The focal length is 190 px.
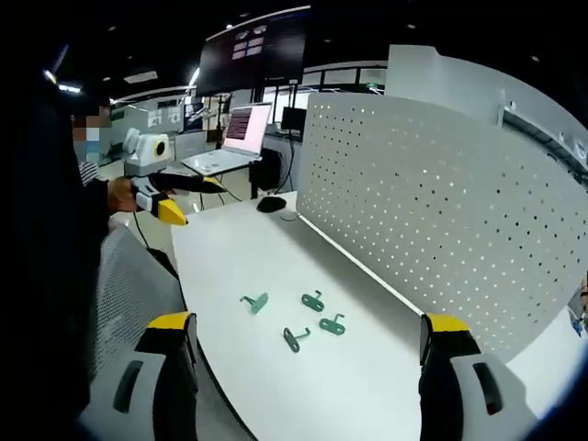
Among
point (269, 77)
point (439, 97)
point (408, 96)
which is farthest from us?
point (408, 96)

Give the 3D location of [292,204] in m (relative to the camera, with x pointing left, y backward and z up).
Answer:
(0.041, -0.677, 0.073)

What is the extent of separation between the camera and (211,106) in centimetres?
368.1

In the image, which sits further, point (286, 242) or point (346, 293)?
point (286, 242)

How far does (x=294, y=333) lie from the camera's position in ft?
0.924

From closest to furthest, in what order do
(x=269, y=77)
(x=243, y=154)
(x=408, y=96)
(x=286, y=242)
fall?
(x=286, y=242) → (x=269, y=77) → (x=243, y=154) → (x=408, y=96)

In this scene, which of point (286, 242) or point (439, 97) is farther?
point (439, 97)

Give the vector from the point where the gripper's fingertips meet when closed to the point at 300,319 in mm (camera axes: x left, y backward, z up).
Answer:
(17, -179, -106)

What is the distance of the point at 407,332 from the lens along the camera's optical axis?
0.941 feet

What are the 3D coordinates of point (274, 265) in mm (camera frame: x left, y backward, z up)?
(65, -412, -88)

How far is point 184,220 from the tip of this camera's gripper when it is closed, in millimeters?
189

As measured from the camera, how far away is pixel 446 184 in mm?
240

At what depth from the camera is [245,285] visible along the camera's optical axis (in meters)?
0.356

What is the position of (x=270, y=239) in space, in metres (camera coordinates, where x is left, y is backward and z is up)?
(0.087, -0.491, -0.036)

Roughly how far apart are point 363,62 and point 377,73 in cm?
37.7

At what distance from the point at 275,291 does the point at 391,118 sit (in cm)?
38.7

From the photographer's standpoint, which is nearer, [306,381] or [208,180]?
[306,381]

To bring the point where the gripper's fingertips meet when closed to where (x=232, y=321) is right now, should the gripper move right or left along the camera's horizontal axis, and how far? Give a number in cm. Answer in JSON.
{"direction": "left", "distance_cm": 13.2}

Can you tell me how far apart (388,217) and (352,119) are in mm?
214

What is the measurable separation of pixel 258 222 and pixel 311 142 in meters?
0.268

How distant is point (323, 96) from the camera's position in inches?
15.69

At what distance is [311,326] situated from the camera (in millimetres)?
296

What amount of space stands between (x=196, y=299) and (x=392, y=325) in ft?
1.213

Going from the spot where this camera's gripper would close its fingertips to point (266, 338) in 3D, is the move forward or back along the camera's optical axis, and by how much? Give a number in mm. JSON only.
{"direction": "forward", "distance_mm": 139}

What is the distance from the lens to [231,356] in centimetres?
22.8

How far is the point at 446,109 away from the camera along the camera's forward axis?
199mm

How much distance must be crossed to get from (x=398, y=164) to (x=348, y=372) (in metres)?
0.352
